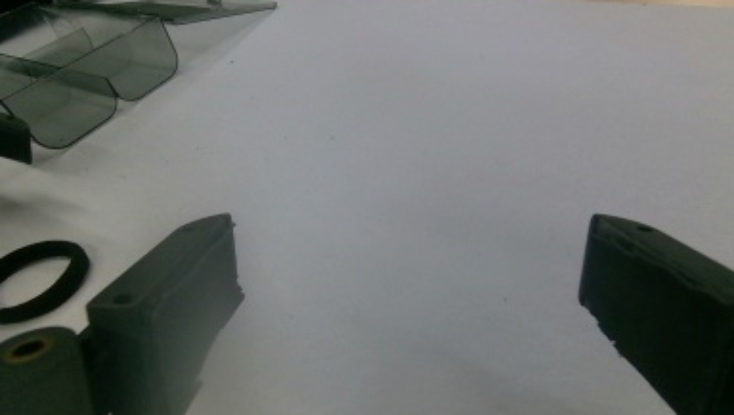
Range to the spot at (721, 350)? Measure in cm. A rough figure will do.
roughly 6 centimetres
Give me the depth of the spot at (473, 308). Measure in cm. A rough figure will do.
roughly 15 centimetres
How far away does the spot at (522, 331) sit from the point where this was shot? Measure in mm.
roughly 143 millimetres
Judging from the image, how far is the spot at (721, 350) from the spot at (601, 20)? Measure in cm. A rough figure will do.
roughly 29 centimetres
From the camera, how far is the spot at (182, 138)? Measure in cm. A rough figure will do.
roughly 26 centimetres
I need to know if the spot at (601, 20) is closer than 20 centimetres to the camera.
no
